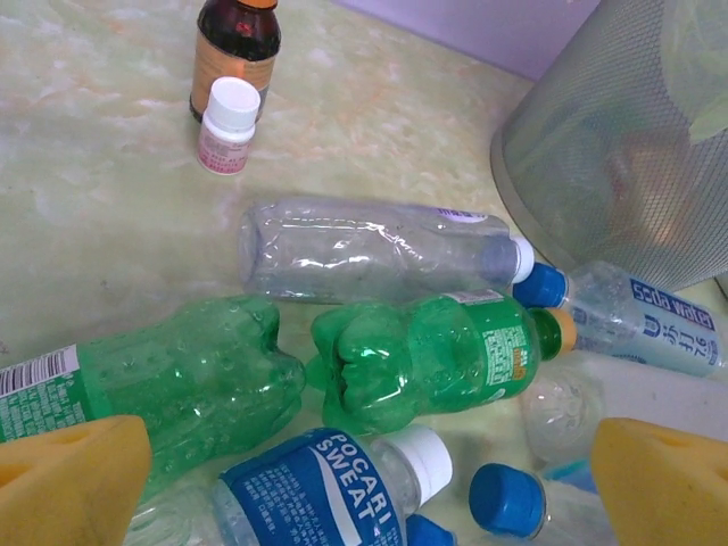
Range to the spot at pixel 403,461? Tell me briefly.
The estimated depth of the spot at pixel 403,461 from the camera is 18.0 cm.

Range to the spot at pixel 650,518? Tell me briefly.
The estimated depth of the spot at pixel 650,518 from the camera is 7.6 cm.

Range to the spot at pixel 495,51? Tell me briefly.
The estimated depth of the spot at pixel 495,51 from the camera is 50.8 cm.

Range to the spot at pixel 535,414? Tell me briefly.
The estimated depth of the spot at pixel 535,414 from the camera is 27.0 cm.

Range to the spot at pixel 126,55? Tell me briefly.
The estimated depth of the spot at pixel 126,55 from the camera is 27.9 cm.

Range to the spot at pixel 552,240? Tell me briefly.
The estimated depth of the spot at pixel 552,240 from the camera is 34.8 cm.

